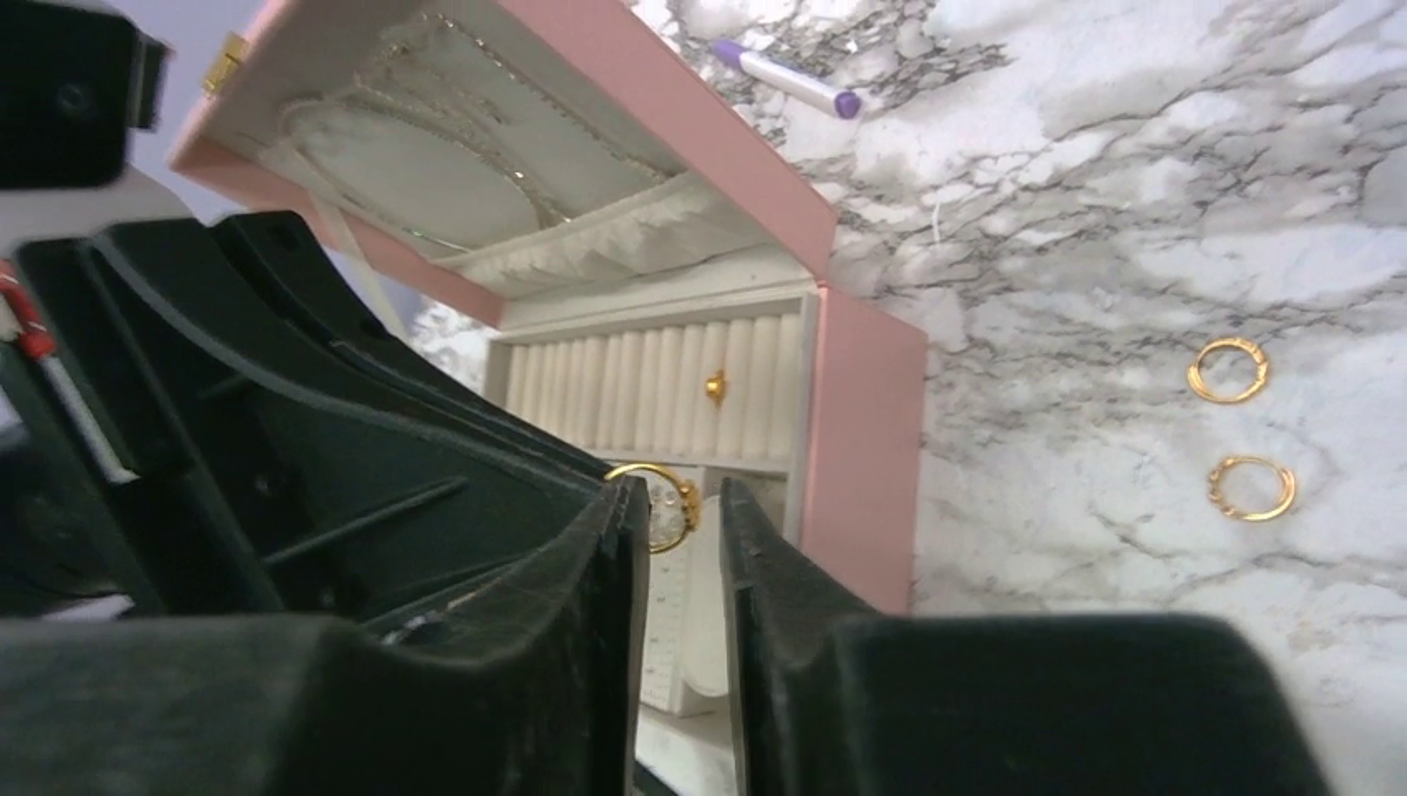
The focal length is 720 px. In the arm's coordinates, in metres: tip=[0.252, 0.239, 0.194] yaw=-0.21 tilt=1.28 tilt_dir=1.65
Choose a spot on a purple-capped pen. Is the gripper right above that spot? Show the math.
Purple-capped pen: at (837, 100)
Going straight down, the gripper lands at: (1026, 548)
Gap right in the image: about -0.056 m
Gap up in the image: about 0.225 m
Image right, in the arm's axes = (cos(yaw), sin(yaw)) = (cos(-0.21), sin(-0.21)) = (0.978, -0.208)
Image up, in the arm's axes = (-sin(yaw), cos(yaw)) = (0.208, 0.978)
Move = gap right * image right + gap up * image up = -0.056 * (0.978, -0.208) + 0.225 * (0.208, 0.978) = (-0.008, 0.232) m
New position = tip + move = (0.252, 0.239) + (-0.008, 0.232) = (0.244, 0.471) m
Length of the move = sqrt((-0.008)^2 + 0.232^2) = 0.232 m
Lined up (within 0.02 m)? 0.232 >= 0.02, so no
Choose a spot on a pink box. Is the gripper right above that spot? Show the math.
Pink box: at (495, 145)
Going straight down, the gripper lands at: (1026, 548)
Gap right in the image: about -0.103 m
Gap up in the image: about 0.141 m
Image right, in the arm's axes = (cos(yaw), sin(yaw)) = (cos(-0.21), sin(-0.21)) = (0.978, -0.208)
Image up, in the arm's axes = (-sin(yaw), cos(yaw)) = (0.208, 0.978)
Move = gap right * image right + gap up * image up = -0.103 * (0.978, -0.208) + 0.141 * (0.208, 0.978) = (-0.071, 0.159) m
New position = tip + move = (0.252, 0.239) + (-0.071, 0.159) = (0.181, 0.398) m
Length of the move = sqrt((-0.071)^2 + 0.159^2) = 0.174 m
Lined up (within 0.02 m)? 0.174 >= 0.02, so no
